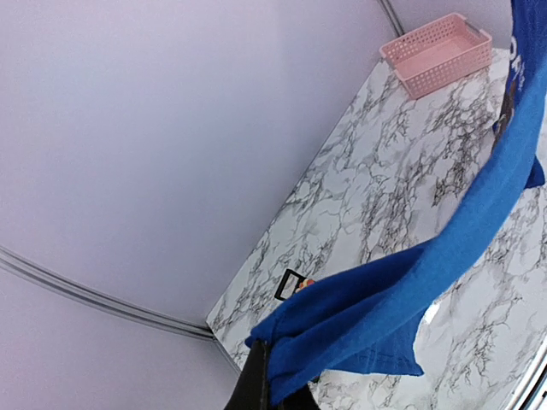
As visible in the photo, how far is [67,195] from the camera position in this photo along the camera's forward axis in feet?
1.577

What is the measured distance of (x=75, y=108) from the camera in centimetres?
44.3

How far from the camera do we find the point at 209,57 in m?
0.566

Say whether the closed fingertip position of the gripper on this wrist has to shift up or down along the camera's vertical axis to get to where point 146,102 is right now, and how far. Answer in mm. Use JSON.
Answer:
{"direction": "up", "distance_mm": 249}

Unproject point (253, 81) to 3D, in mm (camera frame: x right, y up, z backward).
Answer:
(-42, 279, -644)

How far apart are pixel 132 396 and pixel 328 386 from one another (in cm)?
49.9

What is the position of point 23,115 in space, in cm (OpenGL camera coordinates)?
(-45.3, 15.5, -38.4)

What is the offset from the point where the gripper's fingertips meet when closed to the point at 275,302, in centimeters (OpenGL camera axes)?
(1.0, -19.5, -58.3)

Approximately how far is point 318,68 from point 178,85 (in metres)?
0.394

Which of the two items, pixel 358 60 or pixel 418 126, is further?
pixel 358 60

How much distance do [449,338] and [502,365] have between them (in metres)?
0.111

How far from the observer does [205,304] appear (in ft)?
2.538

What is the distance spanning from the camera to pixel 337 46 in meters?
0.750

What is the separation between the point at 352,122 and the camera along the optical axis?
0.808 meters

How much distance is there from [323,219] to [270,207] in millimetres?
161

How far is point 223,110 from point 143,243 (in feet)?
1.154

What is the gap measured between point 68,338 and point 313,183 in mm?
688

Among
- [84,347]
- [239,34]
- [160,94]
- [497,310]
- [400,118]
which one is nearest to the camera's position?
[497,310]

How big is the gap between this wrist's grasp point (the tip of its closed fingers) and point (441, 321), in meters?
0.480

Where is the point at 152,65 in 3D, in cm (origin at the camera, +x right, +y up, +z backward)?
(-23.5, 26.8, -50.3)

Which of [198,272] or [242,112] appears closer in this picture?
[242,112]

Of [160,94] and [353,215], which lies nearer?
[160,94]

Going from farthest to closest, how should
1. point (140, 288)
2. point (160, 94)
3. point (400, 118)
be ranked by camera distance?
point (400, 118) → point (140, 288) → point (160, 94)

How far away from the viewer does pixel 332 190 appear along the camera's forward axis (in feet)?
2.411

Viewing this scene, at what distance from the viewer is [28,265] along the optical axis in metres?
0.445

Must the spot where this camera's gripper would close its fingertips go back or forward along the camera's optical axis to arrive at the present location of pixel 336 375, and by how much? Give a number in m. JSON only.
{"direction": "forward", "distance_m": 0.402}

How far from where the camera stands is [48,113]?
0.413m
